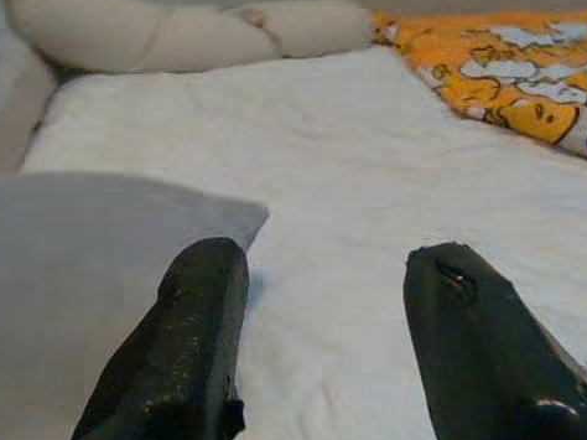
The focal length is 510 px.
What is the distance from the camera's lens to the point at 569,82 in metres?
0.849

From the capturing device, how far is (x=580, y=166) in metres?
0.613

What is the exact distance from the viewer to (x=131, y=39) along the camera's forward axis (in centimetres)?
92.2

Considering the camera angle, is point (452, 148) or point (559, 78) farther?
point (559, 78)

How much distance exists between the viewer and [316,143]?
691 mm

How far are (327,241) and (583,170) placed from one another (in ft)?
1.124

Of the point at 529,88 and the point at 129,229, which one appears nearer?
the point at 129,229

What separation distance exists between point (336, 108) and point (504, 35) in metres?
0.561

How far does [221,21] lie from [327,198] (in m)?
0.604

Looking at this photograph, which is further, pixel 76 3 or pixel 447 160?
pixel 76 3

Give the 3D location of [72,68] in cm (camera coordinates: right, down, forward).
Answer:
(-41.5, -28.3, 94.5)

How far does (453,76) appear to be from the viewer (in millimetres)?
885

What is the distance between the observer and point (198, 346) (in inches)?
2.58

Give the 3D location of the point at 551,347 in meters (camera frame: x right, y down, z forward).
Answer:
(0.035, 0.017, 0.068)

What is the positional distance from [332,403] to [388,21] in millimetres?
1040

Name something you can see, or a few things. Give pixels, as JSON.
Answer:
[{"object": "grey pillow", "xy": [22, 301]}]

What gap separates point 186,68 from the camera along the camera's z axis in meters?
0.964

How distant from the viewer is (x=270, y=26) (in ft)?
3.385
